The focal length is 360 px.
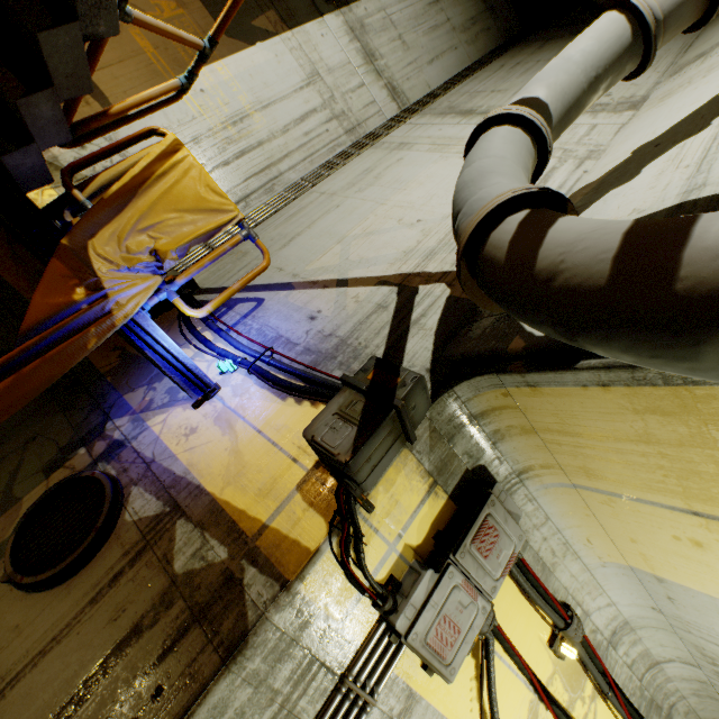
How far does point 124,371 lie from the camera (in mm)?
3791

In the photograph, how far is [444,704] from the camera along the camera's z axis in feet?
8.31

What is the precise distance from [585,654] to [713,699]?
2038 mm

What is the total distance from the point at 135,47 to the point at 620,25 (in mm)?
5883

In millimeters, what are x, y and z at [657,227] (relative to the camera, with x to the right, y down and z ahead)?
(920, -407, 1109)

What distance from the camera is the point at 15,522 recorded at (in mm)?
2822

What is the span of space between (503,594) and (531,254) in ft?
9.04

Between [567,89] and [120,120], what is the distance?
3.70 metres

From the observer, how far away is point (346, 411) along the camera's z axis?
2367 millimetres

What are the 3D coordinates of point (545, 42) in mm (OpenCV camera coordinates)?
(4376, -7469, 8461)

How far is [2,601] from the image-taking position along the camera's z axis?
7.94ft

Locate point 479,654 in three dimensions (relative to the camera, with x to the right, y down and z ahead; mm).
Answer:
(905, 2230, 2719)

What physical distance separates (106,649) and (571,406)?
3.10 meters

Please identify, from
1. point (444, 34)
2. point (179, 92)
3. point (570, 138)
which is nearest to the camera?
point (179, 92)

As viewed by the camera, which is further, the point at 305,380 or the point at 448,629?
the point at 305,380

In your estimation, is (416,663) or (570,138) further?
(570,138)

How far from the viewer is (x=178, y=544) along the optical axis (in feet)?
7.89

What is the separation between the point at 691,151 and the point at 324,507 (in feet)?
13.1

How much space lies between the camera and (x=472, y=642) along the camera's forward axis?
2447 millimetres

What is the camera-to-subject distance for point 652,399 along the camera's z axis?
1.79 meters

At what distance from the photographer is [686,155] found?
2906 mm

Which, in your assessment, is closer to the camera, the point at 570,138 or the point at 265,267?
the point at 265,267

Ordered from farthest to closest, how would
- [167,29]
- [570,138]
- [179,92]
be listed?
1. [570,138]
2. [179,92]
3. [167,29]
